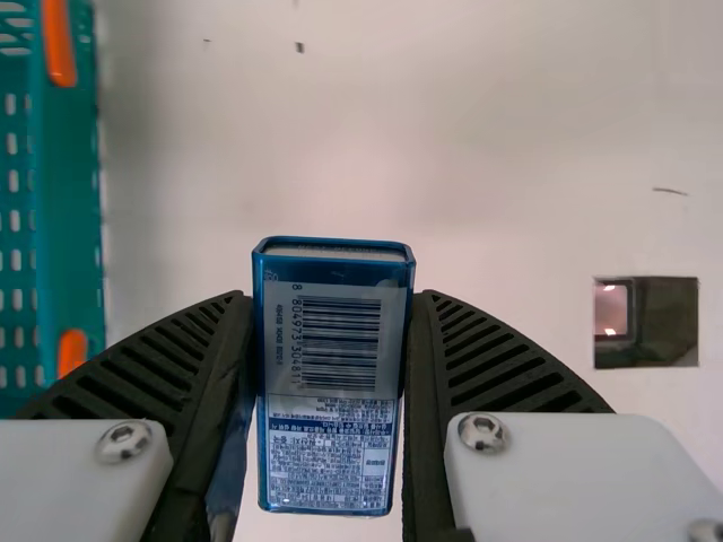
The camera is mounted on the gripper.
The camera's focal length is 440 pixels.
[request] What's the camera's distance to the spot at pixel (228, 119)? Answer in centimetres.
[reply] 27.9 cm
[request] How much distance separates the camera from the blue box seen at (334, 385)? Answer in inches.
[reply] 4.5 in
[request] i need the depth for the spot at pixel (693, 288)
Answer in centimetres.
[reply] 29.1 cm
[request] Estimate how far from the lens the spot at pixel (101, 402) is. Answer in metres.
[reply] 0.078 m
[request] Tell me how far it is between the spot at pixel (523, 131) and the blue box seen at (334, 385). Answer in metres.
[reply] 0.236 m
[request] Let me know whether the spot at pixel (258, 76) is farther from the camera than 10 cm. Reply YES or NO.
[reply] YES
